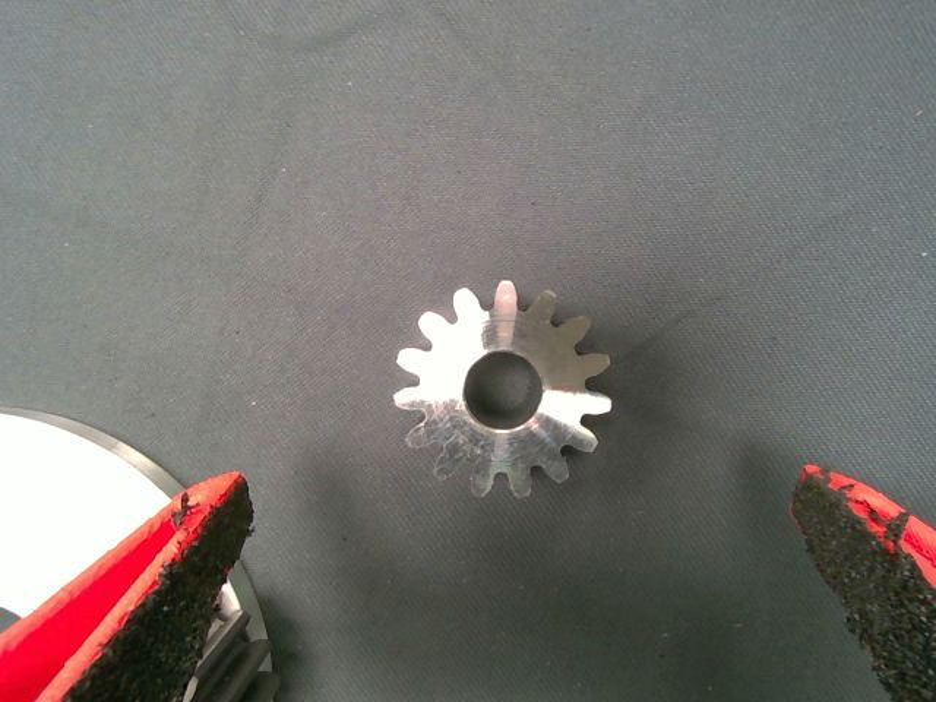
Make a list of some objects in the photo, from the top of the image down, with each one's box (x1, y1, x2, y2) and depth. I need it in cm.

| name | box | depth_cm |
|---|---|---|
| silver metal gear | [393, 281, 611, 497] | 11.3 |
| white round plate | [0, 408, 268, 641] | 12.2 |

